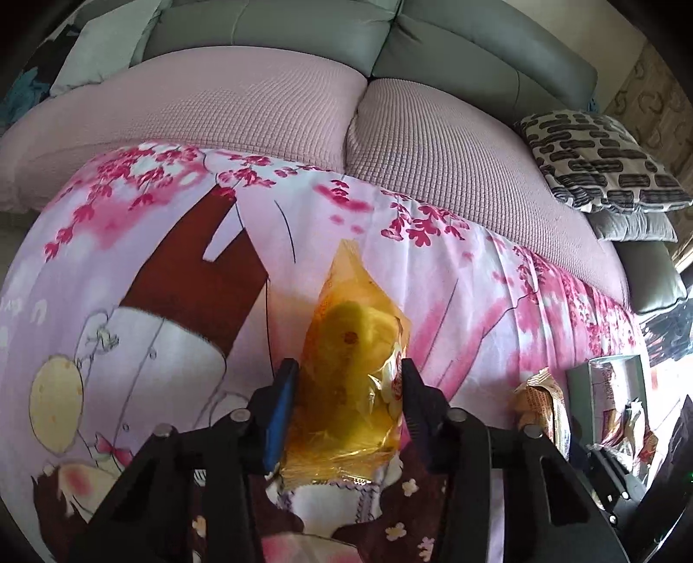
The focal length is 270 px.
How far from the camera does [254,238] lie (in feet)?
0.54

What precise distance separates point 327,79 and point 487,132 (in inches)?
13.12

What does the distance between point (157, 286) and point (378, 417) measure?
14.0 centimetres

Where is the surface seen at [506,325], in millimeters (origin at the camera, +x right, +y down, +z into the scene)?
(136, 23, 196)

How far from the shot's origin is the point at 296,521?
0.336 ft

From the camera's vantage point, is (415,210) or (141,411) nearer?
(141,411)

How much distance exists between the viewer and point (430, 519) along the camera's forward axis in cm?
11.6

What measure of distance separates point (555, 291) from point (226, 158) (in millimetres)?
378

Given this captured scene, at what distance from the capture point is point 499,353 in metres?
0.18

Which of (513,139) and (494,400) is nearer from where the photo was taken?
(494,400)

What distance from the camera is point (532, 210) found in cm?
30.8

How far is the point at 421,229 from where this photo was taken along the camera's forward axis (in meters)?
0.22

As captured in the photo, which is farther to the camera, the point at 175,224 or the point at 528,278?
the point at 528,278

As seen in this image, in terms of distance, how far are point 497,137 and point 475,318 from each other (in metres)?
0.46

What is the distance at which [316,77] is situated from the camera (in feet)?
1.25

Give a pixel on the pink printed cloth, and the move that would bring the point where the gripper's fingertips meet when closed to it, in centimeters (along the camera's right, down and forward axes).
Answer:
(130, 269), offset (-13.7, -5.3, -0.2)

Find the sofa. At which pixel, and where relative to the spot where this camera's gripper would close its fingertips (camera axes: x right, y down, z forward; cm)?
[267,108], offset (-10.2, -28.6, 14.4)

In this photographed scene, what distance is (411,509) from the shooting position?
0.12 meters

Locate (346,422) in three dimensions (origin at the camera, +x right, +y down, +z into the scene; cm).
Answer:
(0.0, 5.0, 9.8)
